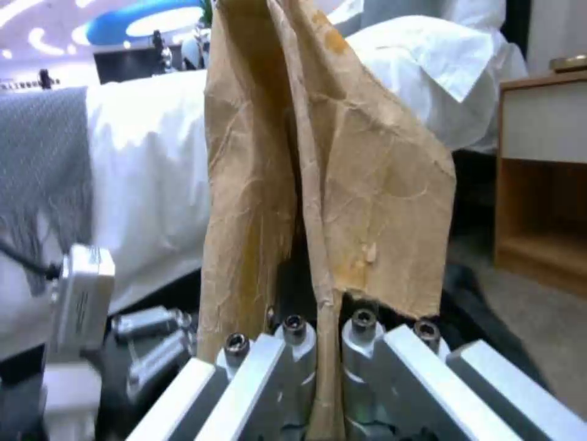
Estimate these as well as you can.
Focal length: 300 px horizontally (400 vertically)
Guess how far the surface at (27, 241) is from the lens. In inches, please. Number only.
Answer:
16.8
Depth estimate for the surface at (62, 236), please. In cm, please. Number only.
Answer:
44.1
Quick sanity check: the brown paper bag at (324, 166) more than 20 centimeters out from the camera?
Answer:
no
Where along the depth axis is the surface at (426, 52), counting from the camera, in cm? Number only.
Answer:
76.6
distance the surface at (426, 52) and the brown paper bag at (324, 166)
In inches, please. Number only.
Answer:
30.8
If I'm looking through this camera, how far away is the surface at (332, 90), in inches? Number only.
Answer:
4.9
